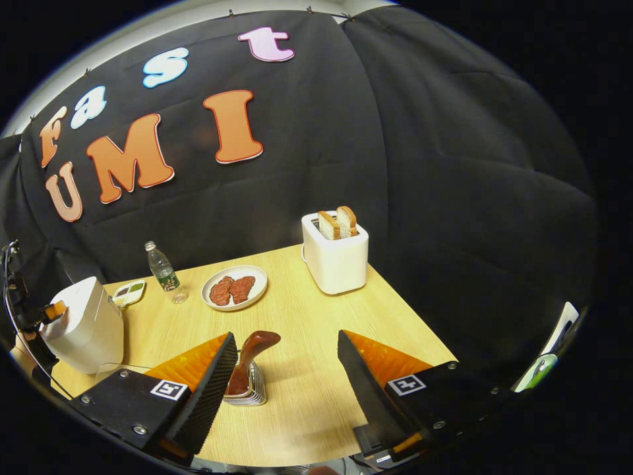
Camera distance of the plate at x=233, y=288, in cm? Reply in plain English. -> The camera is separated from the plate at x=233, y=288 by 54.7 centimetres.
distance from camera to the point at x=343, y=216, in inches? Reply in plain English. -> Along the camera's viewing axis, the point at x=343, y=216 is 18.0 inches out.
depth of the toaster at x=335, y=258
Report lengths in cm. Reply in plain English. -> The distance from the camera to the toaster at x=335, y=258 is 43.9 centimetres.
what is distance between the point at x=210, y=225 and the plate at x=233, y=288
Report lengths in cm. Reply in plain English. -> The direct distance between the point at x=210, y=225 and the plate at x=233, y=288 works out to 29.1 centimetres.
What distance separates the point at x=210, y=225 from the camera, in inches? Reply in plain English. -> The range from the camera to the point at x=210, y=225 is 26.9 inches.
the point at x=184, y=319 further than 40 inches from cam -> No.
